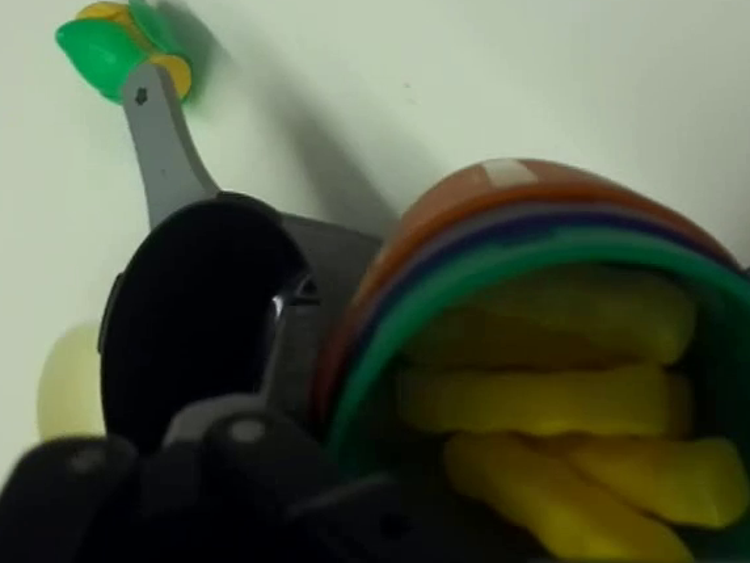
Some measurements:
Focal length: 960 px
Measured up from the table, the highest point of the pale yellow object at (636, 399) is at 18.0 centimeters.
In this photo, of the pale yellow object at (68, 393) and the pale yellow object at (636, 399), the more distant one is the pale yellow object at (68, 393).
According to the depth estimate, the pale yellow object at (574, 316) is 16.6 centimeters from the camera.
